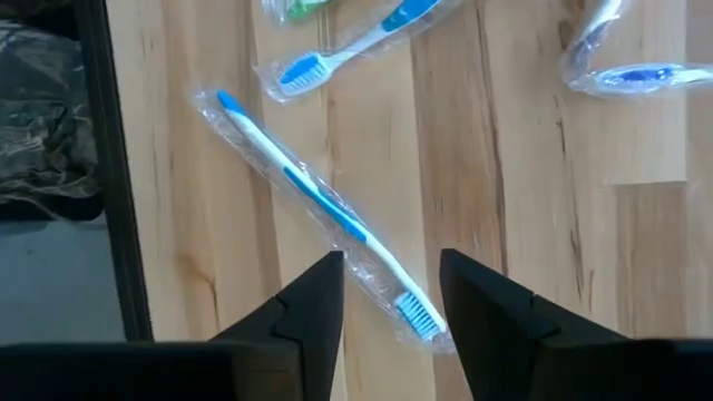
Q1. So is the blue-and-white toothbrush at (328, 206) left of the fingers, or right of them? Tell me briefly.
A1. left

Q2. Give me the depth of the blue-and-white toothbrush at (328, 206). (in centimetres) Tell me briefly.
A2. Approximately 19.4 cm.

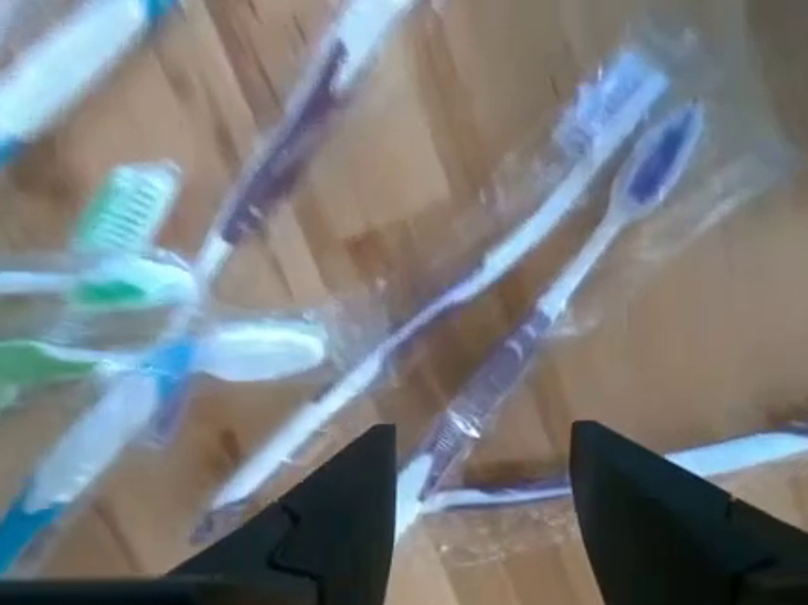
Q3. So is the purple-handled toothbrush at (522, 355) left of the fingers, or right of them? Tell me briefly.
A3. right

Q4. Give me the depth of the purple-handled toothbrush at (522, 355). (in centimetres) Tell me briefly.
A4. Approximately 16.5 cm.

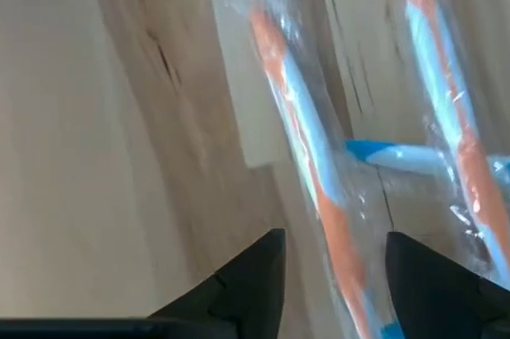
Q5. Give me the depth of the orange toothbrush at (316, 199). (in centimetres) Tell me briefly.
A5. Approximately 14.0 cm.

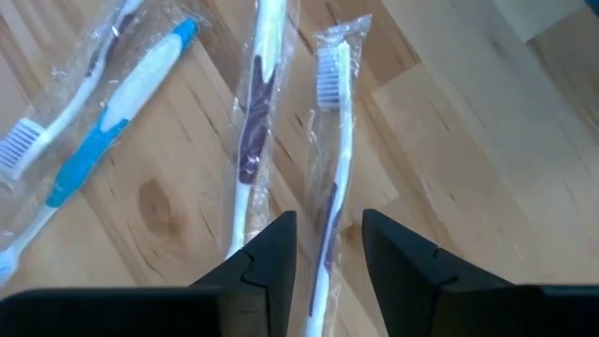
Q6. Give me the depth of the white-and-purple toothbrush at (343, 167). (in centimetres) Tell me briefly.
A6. Approximately 13.8 cm.

